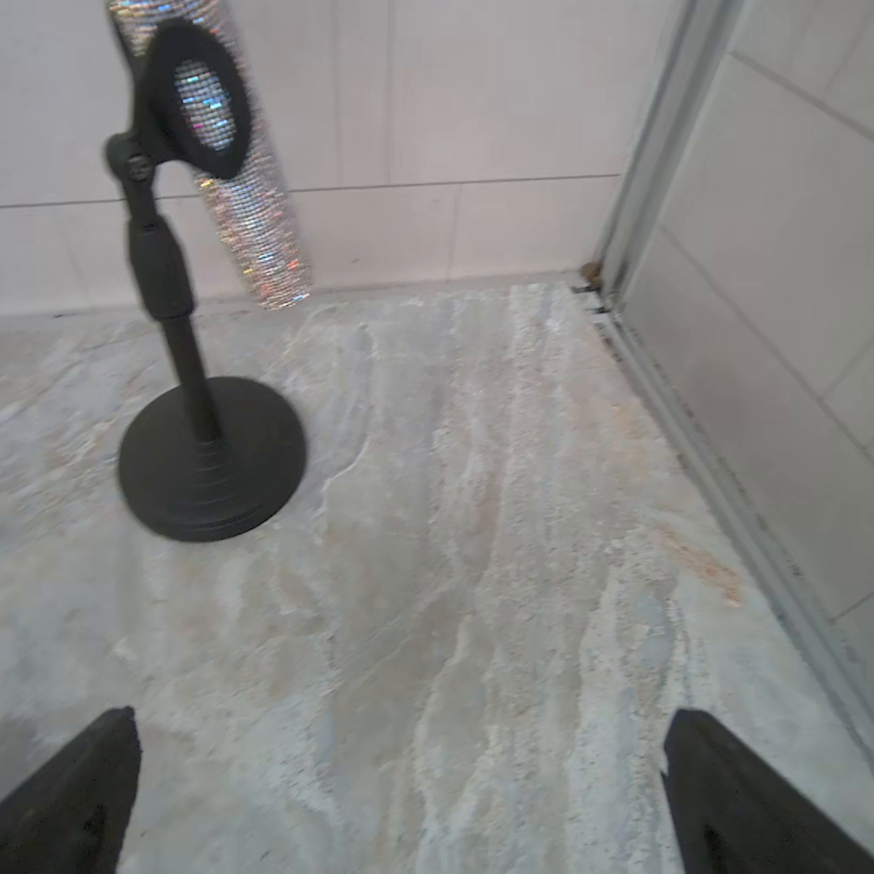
Q1. Determine the axial distance between the fingertips and the black round-based mic stand at pixel (210, 458). [centimetres] Return JSON.
A1. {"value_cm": 22.8}

Q2. Determine the axial distance between the fingertips and the glittery microphone at pixel (250, 227). [centimetres] Return JSON.
A2. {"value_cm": 21.3}

Q3. I'm aiming for the black round-based mic stand at pixel (210, 458): left or right from here? Return JSON.
A3. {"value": "left"}

Q4. Which way is the glittery microphone at pixel (250, 227), left or right of the gripper jaws? Return JSON.
A4. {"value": "left"}

Q5. In the wrist camera, up or down from the end effector centerline, how far is the glittery microphone at pixel (250, 227)? [centimetres] Return JSON. Count up as positive.
A5. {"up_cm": 5.2}

